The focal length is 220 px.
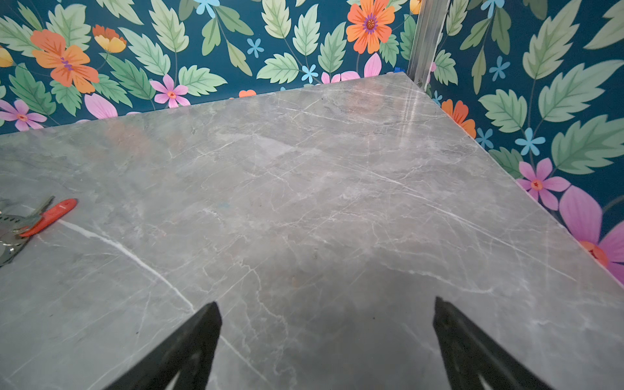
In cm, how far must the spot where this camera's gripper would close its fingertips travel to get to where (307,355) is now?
7.9

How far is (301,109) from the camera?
35.3 cm

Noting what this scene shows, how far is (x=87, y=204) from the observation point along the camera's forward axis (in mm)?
246

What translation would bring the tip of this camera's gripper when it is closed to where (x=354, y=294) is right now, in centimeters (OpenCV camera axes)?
(2.2, 2.8, 7.7)

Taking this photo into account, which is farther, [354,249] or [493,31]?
[493,31]

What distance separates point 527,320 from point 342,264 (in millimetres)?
134

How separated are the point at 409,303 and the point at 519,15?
337mm

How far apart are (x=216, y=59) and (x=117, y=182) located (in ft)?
0.789

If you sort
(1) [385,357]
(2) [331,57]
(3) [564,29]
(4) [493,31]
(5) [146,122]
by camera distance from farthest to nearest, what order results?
1. (2) [331,57]
2. (5) [146,122]
3. (4) [493,31]
4. (3) [564,29]
5. (1) [385,357]

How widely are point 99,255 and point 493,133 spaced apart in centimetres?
49.0

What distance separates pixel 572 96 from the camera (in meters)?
0.225

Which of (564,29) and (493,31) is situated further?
(493,31)

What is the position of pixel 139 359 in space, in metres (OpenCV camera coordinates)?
(-0.131, 0.112, 0.152)

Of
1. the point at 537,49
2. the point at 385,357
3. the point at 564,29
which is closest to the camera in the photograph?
the point at 385,357

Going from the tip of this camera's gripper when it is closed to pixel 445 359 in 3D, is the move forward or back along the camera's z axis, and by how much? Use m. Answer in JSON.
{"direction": "back", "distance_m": 0.028}

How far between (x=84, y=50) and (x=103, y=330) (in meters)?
0.401

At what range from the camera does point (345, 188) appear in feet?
0.790

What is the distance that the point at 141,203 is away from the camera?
24.3 cm

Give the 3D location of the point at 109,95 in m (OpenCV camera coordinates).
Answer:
(-0.380, -0.151, 0.380)

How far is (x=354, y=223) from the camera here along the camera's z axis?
212 mm

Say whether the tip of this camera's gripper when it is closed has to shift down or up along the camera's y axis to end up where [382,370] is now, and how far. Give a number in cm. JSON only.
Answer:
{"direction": "down", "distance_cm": 6.0}

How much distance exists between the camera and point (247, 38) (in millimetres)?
368

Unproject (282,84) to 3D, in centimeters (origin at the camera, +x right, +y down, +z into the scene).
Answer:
(-8.7, -18.9, 42.7)

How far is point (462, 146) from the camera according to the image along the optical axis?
27.3 centimetres

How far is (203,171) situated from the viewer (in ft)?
0.893

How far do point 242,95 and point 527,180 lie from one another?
0.474 m
